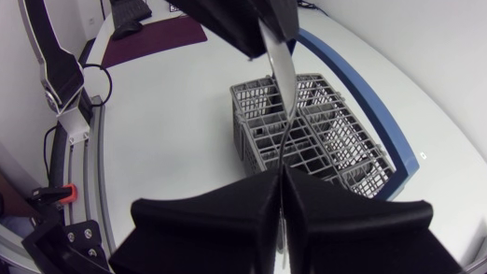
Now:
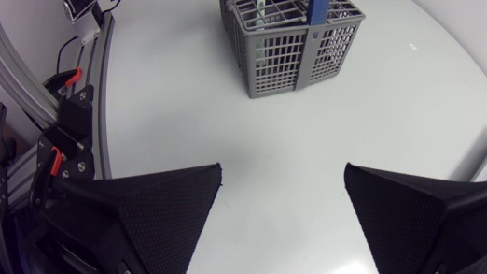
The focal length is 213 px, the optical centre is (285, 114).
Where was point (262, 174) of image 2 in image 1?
out of view
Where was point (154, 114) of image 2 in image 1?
hidden
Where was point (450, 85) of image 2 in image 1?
[454, 190]
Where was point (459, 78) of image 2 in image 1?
[461, 176]
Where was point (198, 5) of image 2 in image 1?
[202, 109]
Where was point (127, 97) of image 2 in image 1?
hidden
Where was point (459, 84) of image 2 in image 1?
[461, 184]
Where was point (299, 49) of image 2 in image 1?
hidden
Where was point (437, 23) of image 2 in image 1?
[441, 112]
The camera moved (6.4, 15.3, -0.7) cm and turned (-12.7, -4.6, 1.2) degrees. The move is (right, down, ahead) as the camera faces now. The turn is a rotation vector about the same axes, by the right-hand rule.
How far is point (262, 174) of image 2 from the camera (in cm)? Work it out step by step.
Match in image 1: out of view, so can't triangulate
Depth by eye ~ 24.1 cm
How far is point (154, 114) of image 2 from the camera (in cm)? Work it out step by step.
Match in image 1: hidden, so can't triangulate
Depth by eye ~ 26.5 cm
